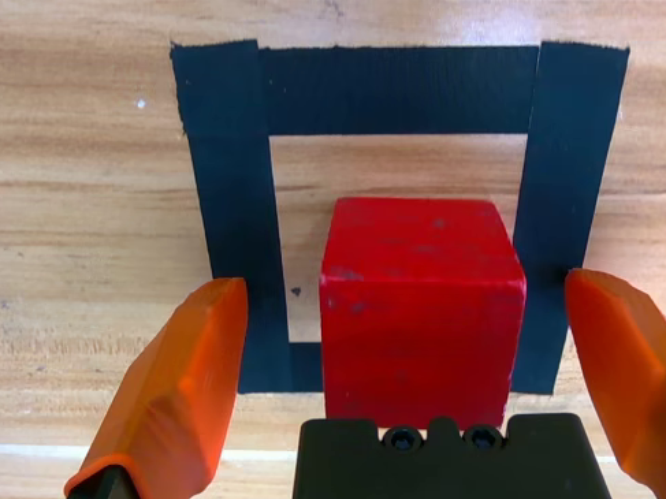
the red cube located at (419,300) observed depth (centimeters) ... 10
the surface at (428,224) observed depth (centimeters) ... 12
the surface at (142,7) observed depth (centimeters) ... 12
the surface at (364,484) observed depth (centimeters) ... 7
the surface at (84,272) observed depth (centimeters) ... 16
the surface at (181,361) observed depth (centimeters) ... 10
